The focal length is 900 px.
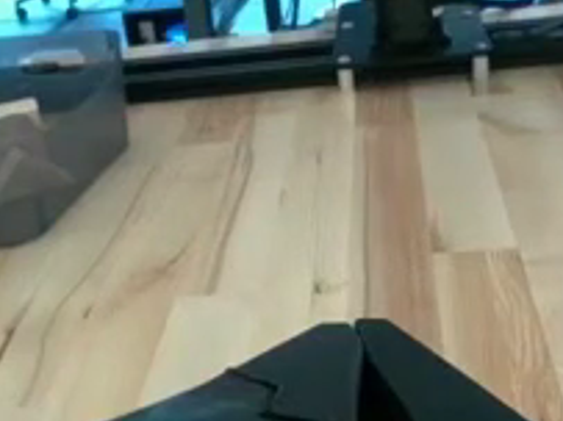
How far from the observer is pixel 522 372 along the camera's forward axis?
377 mm

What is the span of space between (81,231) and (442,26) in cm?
35.8

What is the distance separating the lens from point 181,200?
1.883 ft

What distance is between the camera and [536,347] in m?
0.392

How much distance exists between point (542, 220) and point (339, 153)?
0.541 feet

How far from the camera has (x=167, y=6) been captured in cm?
283.2

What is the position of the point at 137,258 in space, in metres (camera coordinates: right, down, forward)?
(-0.082, 0.027, 0.509)

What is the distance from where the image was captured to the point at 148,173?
2.050 feet

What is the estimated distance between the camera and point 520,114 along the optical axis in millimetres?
639

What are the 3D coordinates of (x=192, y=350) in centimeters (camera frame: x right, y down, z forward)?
(-4.2, 6.5, 42.1)

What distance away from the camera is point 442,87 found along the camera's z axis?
0.708 m

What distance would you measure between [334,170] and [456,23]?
0.784 ft

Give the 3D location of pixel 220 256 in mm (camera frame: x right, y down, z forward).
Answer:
(-34, 25, 501)

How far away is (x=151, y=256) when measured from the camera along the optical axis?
1.675 ft

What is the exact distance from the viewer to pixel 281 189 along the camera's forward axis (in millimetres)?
574

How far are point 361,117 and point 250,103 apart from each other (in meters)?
0.104

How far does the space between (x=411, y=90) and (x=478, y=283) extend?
0.305 meters
